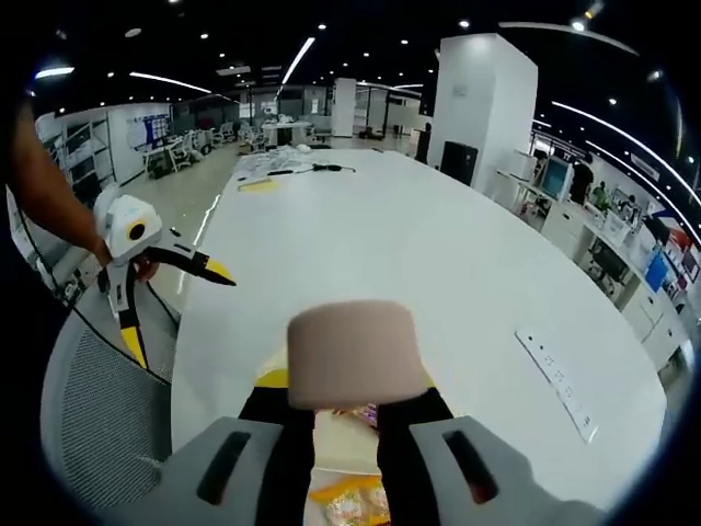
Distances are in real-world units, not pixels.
[request] distance between pixel (228, 262) and pixel (248, 285)?
[reply] Roughly 9.8 centimetres
[request] Which of pixel (213, 136) and pixel (428, 216) is at the greater distance from the camera?
[reply] Pixel (213, 136)
[request] Depth reading at pixel (248, 285)?
[reply] Roughly 40.8 centimetres
